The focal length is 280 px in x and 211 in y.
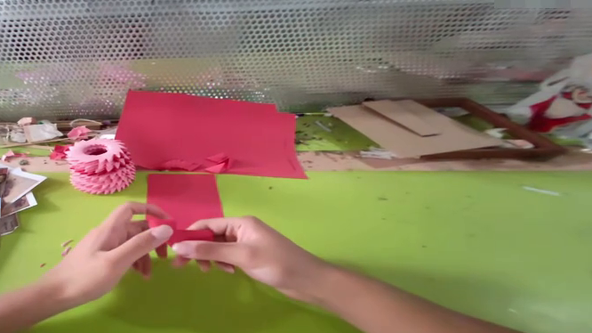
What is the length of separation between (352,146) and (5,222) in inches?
24.19

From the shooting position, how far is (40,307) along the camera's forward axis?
5.90 inches

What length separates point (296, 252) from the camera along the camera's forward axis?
262mm

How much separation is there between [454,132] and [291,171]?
334 mm

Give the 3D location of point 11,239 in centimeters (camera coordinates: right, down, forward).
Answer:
(-32.0, 11.8, 23.3)

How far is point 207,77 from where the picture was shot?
2.822 ft

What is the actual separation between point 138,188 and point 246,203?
160 mm

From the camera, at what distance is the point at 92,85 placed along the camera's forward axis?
72.4 centimetres

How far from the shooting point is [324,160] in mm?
582

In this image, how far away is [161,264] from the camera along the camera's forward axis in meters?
0.258

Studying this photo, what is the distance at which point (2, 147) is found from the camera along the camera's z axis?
1.200ft

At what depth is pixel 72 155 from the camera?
30.5cm

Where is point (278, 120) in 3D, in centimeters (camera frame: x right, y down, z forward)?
(-3.2, -12.0, 61.2)

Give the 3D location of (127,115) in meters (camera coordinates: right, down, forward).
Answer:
(-0.286, -0.132, 0.466)

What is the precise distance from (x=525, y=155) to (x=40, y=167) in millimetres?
828

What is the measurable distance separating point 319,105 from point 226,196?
0.443 meters

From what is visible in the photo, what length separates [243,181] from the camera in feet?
1.504
